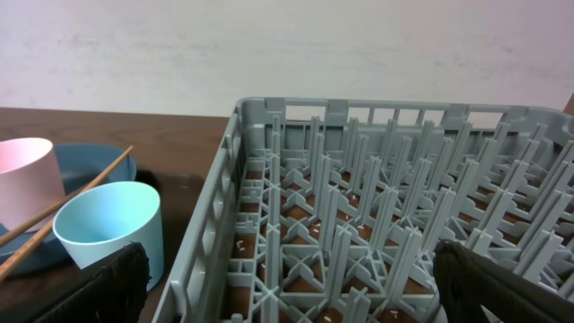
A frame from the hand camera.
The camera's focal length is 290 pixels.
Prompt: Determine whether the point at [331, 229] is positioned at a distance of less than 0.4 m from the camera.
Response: Yes

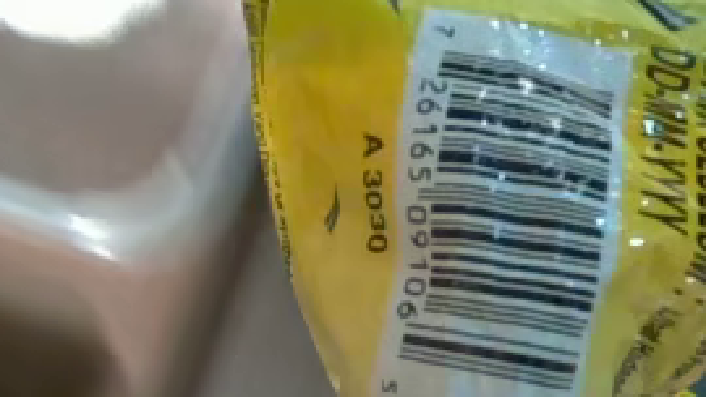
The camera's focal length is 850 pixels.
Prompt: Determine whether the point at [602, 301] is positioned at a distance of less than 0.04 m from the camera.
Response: No

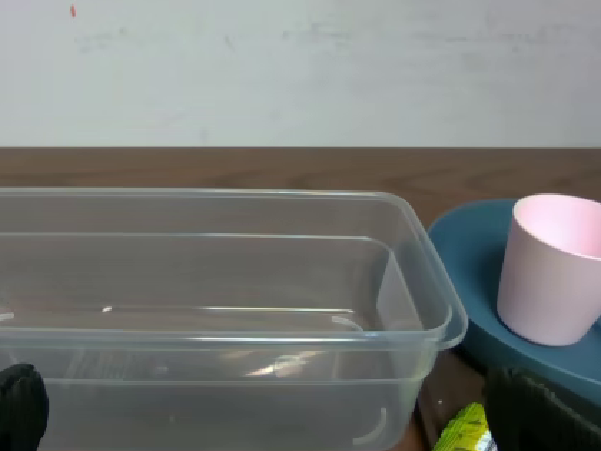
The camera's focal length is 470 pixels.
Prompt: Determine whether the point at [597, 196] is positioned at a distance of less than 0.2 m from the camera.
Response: No

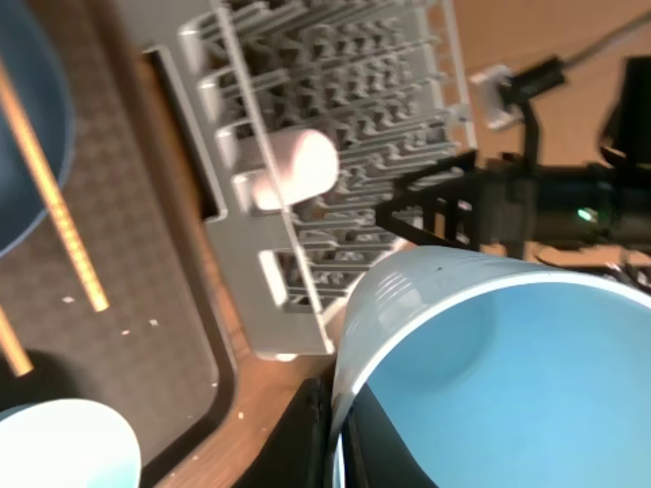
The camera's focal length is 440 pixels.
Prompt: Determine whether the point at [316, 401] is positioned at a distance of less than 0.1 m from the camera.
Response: Yes

